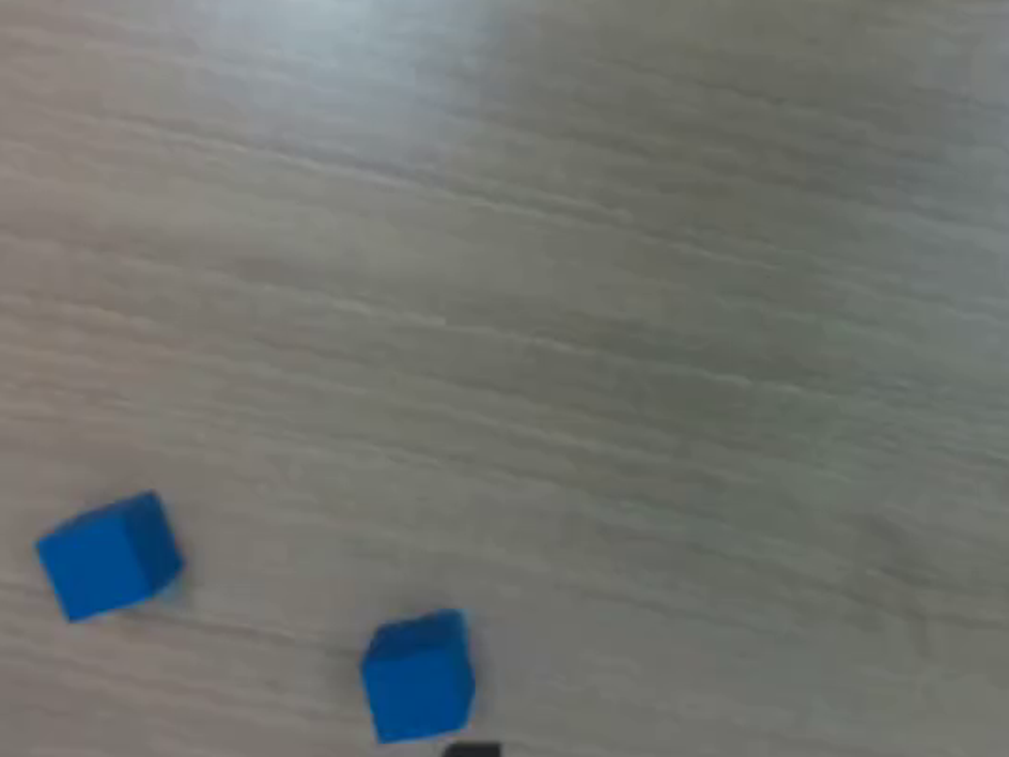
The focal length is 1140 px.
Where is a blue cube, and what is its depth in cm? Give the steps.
Location: (113, 555)
Edges: (94, 511), (127, 605)
Apparent span = √((127 − 94)² + (605 − 511)²) = 100 px
Actual span ≈ 2.8 cm
Depth = focal length × actual span / apparent span = 1140 × 2.8 / 100 = 31.9 cm
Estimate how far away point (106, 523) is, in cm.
31.6
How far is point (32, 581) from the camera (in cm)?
34.6
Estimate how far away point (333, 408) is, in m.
0.34
